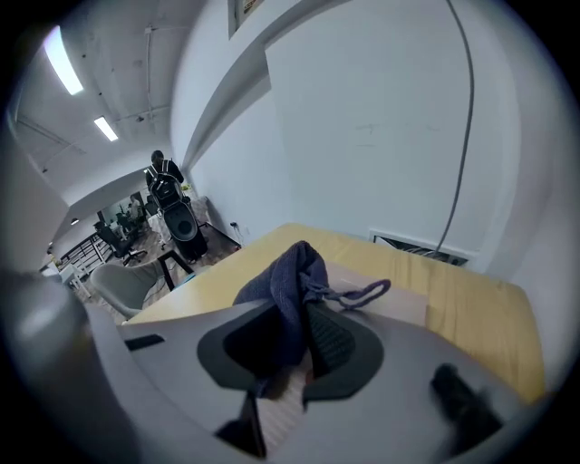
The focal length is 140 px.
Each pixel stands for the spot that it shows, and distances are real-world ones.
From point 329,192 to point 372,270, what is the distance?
0.32 m

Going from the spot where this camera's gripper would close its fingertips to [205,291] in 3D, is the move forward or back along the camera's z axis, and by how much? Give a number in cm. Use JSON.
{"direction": "forward", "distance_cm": 10.4}

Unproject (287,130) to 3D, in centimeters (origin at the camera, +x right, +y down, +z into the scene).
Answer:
(-1.3, -37.5, 43.7)

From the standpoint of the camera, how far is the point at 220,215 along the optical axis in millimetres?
1929

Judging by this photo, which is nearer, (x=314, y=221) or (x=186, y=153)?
(x=314, y=221)

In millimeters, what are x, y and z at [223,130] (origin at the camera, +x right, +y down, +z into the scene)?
(-570, -853, 924)

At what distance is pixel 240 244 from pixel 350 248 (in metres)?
1.76

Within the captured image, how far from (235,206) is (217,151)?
1.917 ft

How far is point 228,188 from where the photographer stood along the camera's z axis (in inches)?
51.36

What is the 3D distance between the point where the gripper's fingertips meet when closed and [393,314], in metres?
0.12

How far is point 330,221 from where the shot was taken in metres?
0.50

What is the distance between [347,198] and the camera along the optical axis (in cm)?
41.1

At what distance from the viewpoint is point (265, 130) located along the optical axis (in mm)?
642

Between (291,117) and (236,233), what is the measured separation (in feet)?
5.12

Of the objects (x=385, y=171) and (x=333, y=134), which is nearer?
(x=385, y=171)

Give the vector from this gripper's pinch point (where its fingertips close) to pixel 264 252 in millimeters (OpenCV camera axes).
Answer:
(-53, -7, 190)

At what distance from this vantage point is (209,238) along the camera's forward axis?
7.811ft

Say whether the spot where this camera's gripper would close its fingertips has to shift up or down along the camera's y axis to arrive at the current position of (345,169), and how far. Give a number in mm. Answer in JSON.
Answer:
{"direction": "up", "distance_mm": 237}

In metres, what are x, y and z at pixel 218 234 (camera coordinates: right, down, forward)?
(-1.395, 0.055, 2.456)

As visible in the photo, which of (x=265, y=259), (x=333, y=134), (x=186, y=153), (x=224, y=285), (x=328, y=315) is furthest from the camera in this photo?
(x=186, y=153)

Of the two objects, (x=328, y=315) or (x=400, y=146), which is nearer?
(x=328, y=315)

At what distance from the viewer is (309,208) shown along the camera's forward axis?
0.54 metres

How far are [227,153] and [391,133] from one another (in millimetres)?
1219

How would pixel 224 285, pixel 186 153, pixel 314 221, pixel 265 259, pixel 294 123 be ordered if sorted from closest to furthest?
pixel 224 285, pixel 265 259, pixel 294 123, pixel 314 221, pixel 186 153

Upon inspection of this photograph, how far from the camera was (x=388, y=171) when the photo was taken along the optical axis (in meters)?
0.29

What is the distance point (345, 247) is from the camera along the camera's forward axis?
268mm
